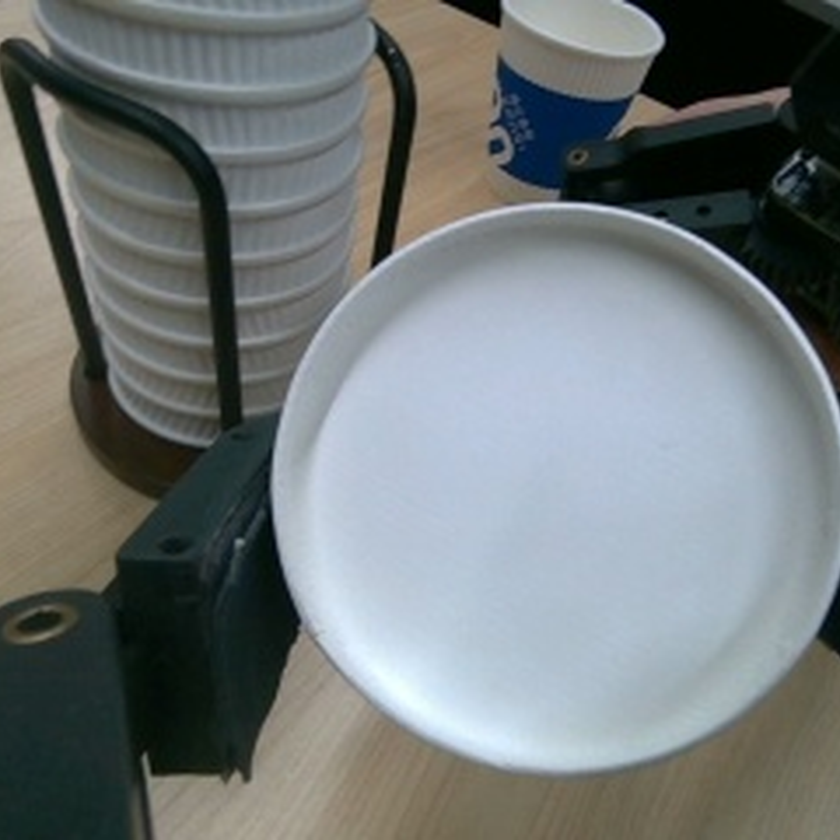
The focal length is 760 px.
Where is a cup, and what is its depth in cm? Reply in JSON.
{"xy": [565, 57], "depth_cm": 34.5}
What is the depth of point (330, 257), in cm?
21.6
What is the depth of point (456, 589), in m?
0.08
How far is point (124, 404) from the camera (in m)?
0.25
